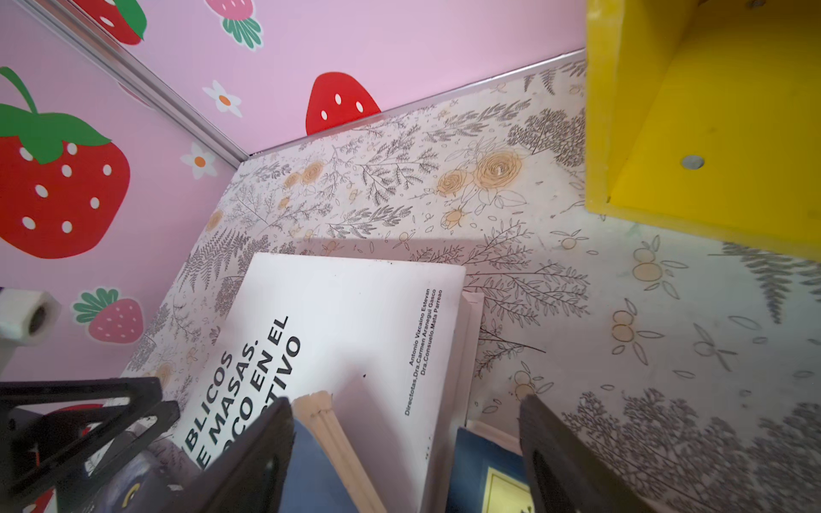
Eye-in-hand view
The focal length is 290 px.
[request] What's the left-right separation from the fingertips to the white book located at (x=346, y=326)? Report lengths in cm.
[reply] 3.7 cm to the left
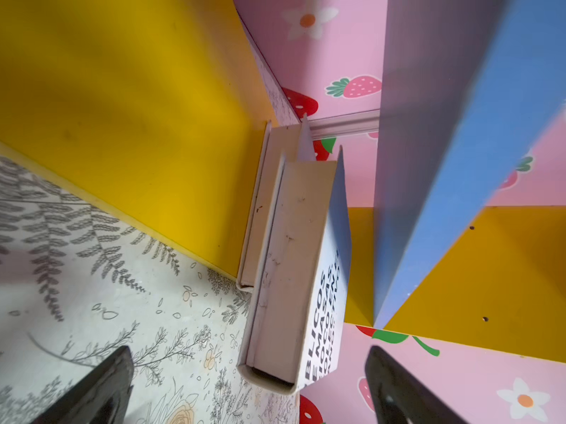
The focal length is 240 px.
[request] What's the left-right separation from the fingertips to the smooth blue board located at (x=467, y=146)? Report lengths in cm.
[reply] 4.2 cm to the right
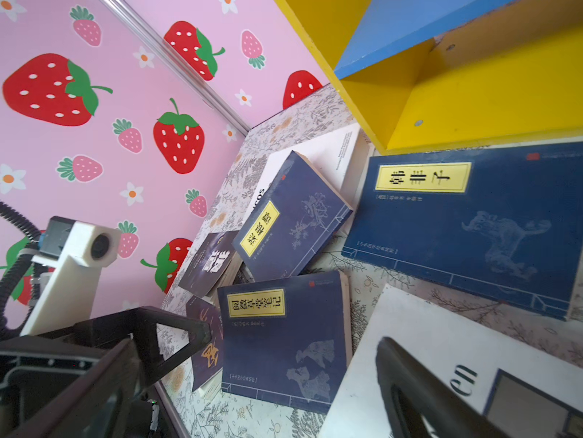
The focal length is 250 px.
[request] What's the left-right separation from the fingertips to the yellow label located at (x=434, y=177)? Report lengths in cm.
[reply] 19.7 cm to the right
